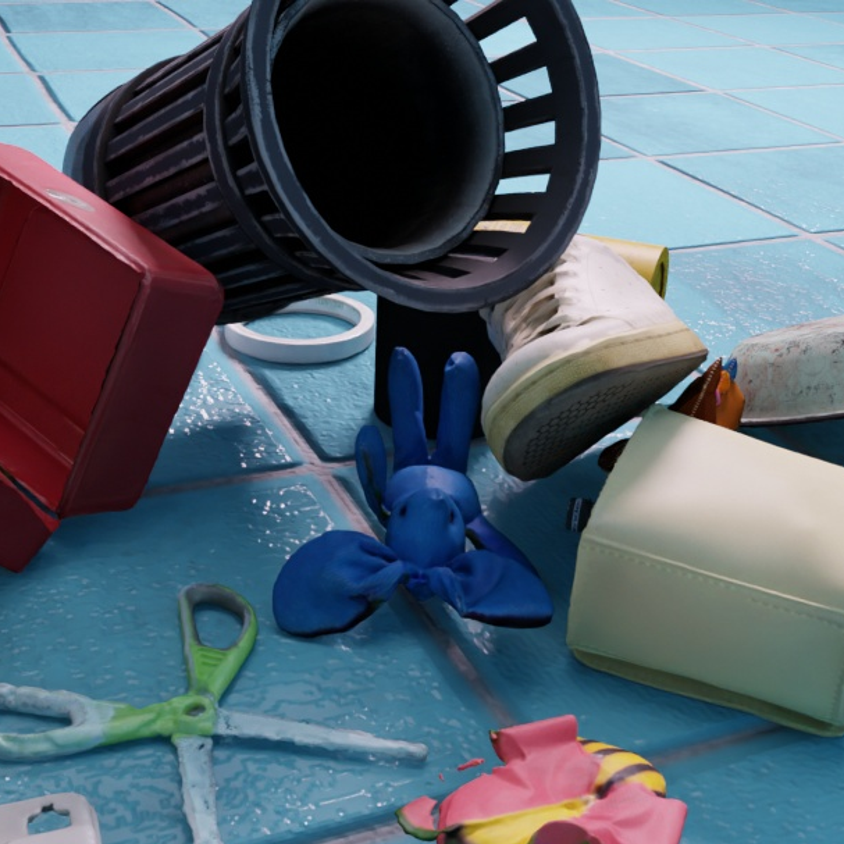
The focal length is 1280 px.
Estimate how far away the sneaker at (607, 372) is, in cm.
57.7
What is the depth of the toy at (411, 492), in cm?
54.7
